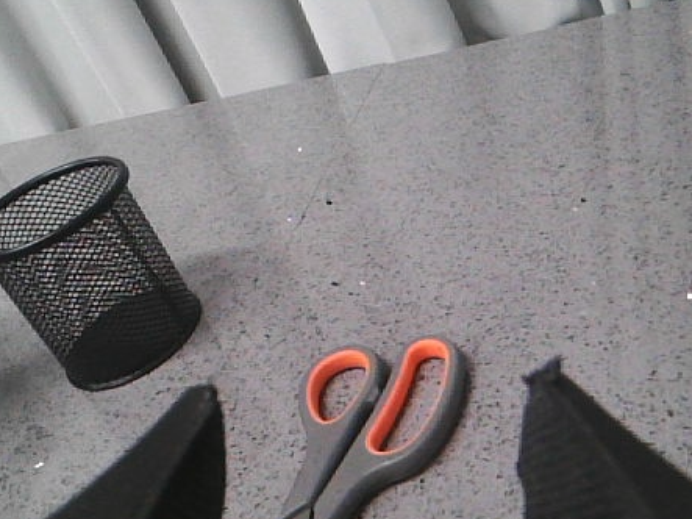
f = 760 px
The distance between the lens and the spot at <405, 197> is 475 mm.
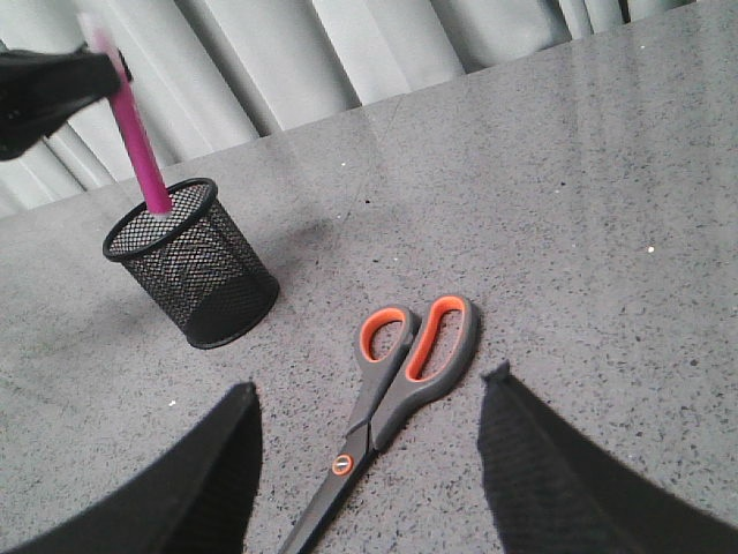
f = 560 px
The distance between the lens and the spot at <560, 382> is 273 mm.
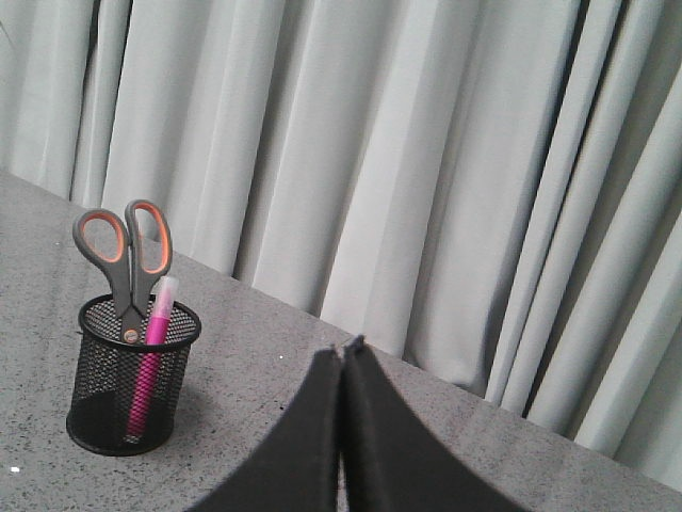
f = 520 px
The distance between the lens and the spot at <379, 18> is 678 mm.
